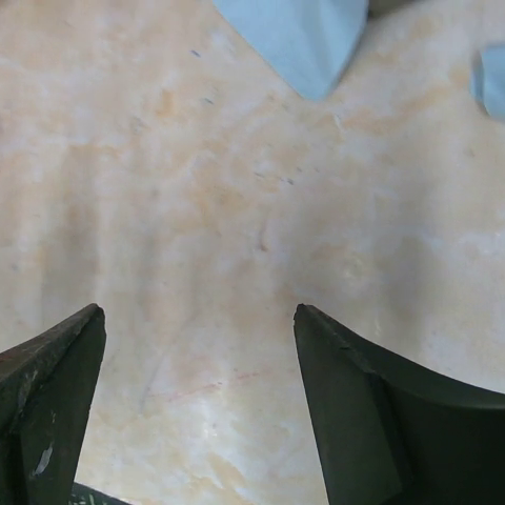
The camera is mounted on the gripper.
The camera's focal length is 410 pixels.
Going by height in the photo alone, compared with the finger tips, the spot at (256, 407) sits lower.
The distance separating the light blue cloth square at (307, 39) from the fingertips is 16.3 cm.
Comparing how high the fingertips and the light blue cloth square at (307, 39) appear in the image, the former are lower.
